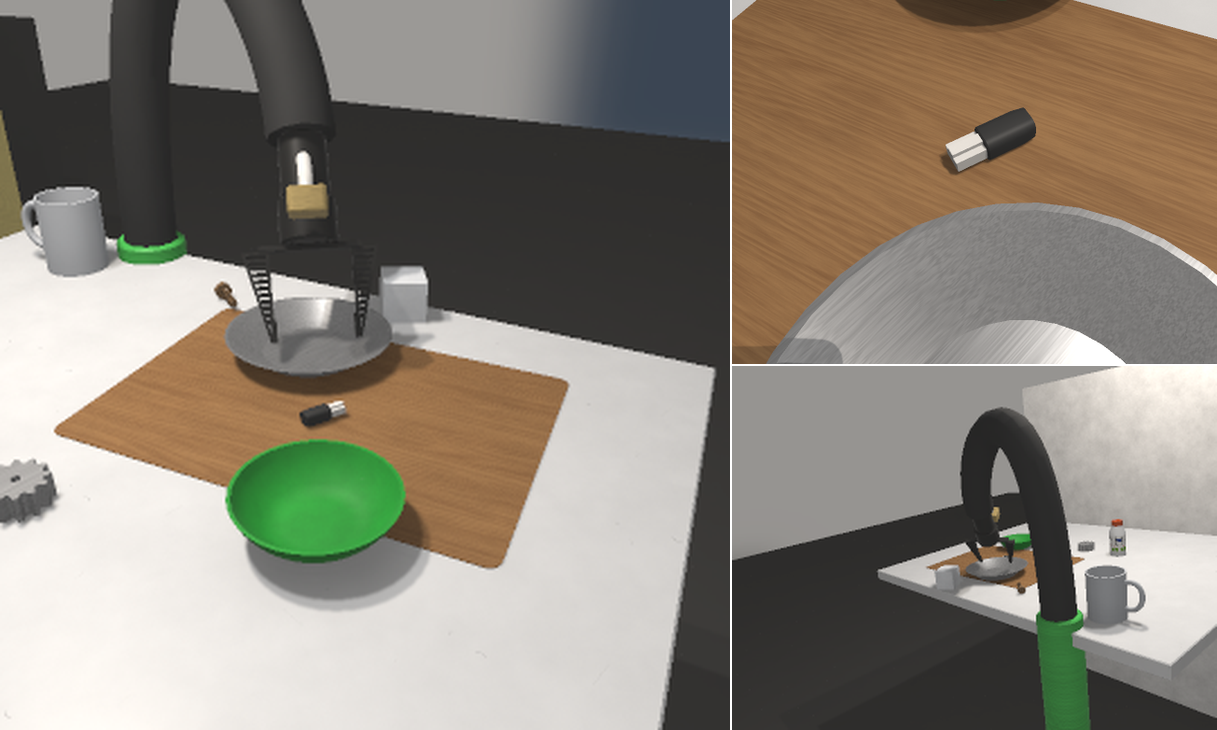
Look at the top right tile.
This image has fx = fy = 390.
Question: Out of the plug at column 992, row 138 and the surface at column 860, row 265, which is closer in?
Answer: Going with the surface at column 860, row 265.

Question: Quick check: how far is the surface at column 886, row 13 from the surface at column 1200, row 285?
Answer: I get 21.8cm.

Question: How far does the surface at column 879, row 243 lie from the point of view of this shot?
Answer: Maybe 16.4cm.

